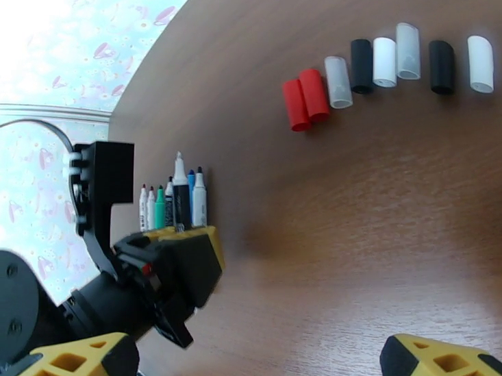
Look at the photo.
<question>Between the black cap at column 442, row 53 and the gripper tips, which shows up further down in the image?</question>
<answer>In the image, the gripper tips appear further down.</answer>
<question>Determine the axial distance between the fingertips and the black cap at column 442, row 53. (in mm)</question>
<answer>It's 89 millimeters.</answer>
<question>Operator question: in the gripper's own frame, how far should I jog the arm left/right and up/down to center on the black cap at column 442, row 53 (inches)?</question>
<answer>The gripper should go 3.8 inches to the right and 4.2 inches up.</answer>
